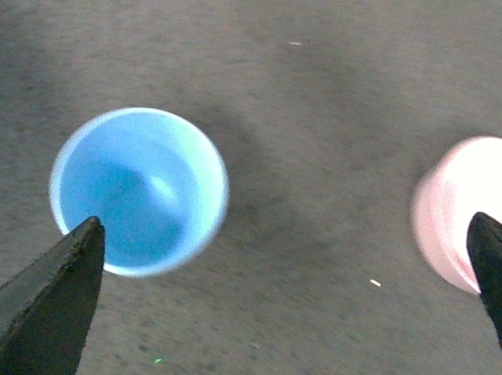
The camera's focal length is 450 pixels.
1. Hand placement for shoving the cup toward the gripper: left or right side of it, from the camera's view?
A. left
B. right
A. left
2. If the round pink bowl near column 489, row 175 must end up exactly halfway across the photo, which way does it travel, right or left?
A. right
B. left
B. left
